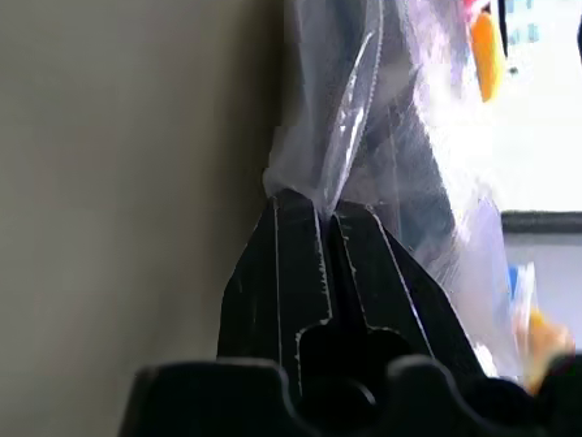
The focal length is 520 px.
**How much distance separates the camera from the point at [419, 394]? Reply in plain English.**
Roughly 2.2 inches from the viewpoint.

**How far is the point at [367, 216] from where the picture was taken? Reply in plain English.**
Maybe 3.7 inches.

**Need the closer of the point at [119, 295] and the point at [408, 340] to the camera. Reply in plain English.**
The point at [408, 340] is closer.

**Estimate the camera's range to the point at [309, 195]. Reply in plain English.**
Close to 4.0 inches.

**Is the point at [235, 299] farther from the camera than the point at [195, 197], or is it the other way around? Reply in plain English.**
It's the point at [195, 197].

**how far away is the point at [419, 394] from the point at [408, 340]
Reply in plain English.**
I get 0.4 inches.

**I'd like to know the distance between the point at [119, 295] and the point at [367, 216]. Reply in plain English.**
Around 1.8 inches.

